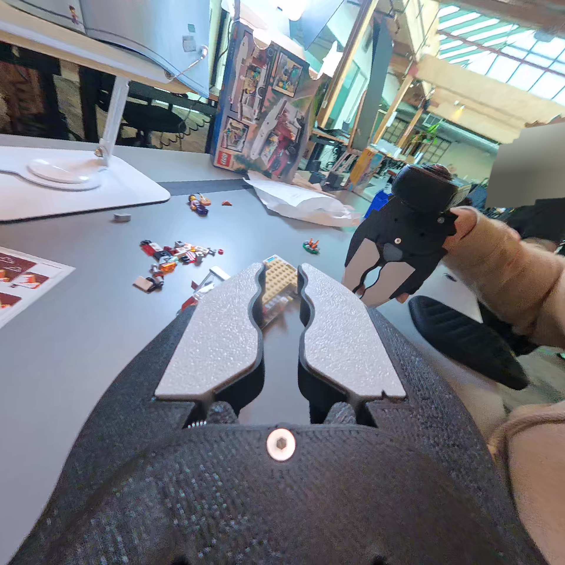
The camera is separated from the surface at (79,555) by 37 mm.
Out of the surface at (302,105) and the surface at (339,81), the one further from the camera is the surface at (339,81).
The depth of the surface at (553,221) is 918 mm.
